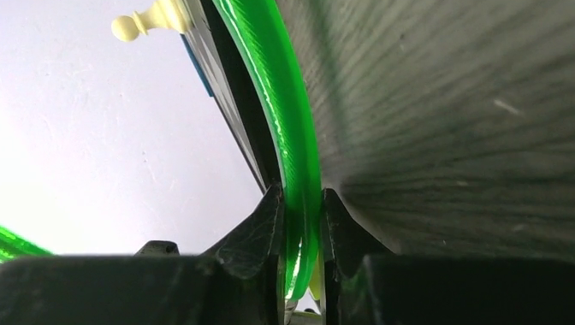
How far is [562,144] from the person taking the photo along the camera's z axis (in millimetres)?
38

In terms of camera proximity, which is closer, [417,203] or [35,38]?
[417,203]

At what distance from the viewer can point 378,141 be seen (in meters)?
0.086

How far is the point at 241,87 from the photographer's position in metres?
0.137

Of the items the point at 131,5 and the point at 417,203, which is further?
the point at 131,5

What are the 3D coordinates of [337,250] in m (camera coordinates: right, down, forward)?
(0.011, 0.019, 0.082)

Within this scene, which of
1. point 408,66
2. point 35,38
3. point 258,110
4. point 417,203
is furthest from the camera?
point 35,38

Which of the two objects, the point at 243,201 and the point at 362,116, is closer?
the point at 362,116

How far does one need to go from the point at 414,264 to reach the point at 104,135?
0.745 metres

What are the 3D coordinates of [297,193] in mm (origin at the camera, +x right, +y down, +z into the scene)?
(3, 10, 114)

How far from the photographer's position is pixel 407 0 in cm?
5.2

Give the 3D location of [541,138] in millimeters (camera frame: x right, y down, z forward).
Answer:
(29, -3, 41)

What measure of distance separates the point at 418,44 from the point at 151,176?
27.50 inches

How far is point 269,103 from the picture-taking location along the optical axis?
0.103m

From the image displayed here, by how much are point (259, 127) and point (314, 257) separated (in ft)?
0.190

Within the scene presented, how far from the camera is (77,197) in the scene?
681mm

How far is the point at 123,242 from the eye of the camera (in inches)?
26.98

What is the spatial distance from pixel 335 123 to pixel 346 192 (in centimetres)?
3.5

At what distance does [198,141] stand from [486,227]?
26.93 inches

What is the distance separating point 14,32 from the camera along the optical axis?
684 millimetres

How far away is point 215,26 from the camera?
12.1 centimetres

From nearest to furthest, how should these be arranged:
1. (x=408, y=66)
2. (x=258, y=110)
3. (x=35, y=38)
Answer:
(x=408, y=66)
(x=258, y=110)
(x=35, y=38)
